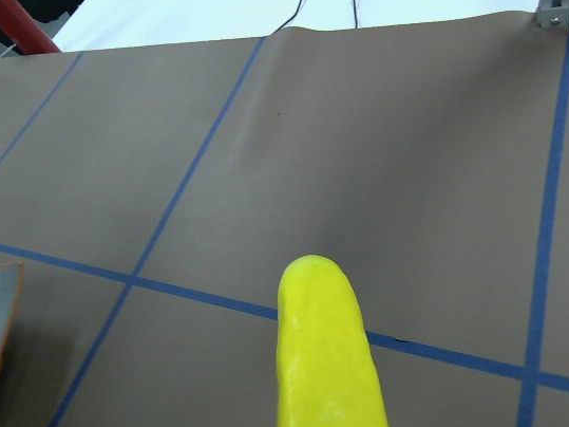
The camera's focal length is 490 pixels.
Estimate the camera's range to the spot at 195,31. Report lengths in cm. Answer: 101.9
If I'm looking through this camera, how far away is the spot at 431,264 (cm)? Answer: 41.5
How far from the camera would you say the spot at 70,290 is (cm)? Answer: 57.1
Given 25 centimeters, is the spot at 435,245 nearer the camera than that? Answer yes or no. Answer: No
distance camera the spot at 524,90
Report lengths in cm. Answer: 48.2
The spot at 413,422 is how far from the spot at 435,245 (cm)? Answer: 14.9
